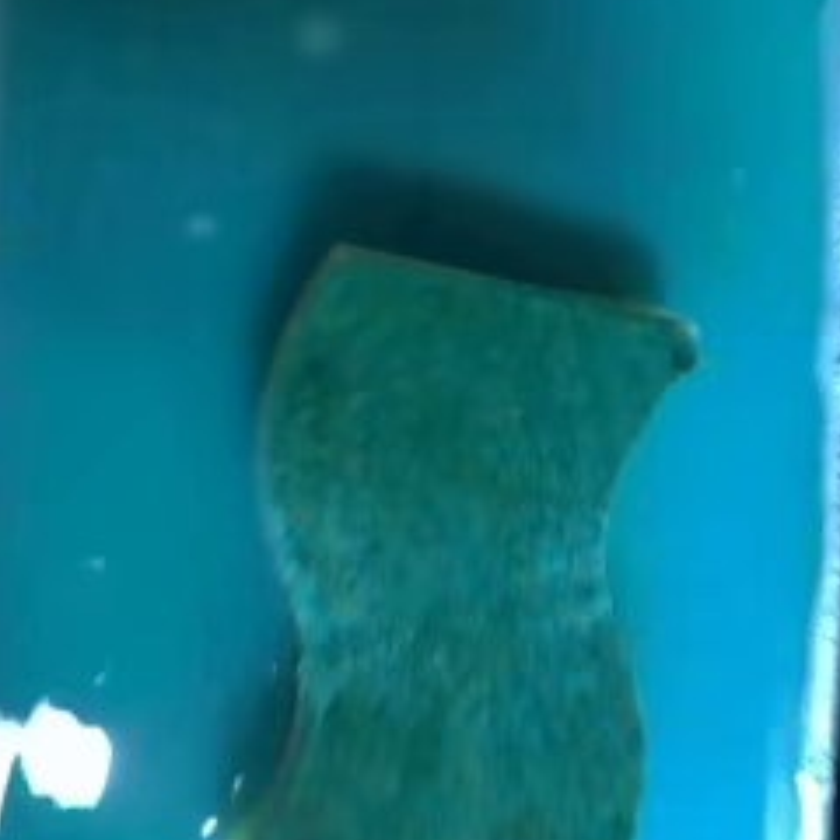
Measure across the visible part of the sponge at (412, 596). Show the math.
Real span ≈ 6.1 cm
Edges: (282, 580), (622, 623)
Apparent span = √((622 − 282)² + (623 − 580)²) = 343 px
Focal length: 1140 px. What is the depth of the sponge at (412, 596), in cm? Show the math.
Distance = focal length × real span / apparent span = 1140 × 6.1 / 343 = 20.3 cm
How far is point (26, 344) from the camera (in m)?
0.201
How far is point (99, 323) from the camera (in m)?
0.203
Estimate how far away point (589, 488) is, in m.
0.196
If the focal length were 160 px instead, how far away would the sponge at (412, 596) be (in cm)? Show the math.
Distance = focal length × real span / apparent span = 160 × 6.1 / 343 = 2.8 cm
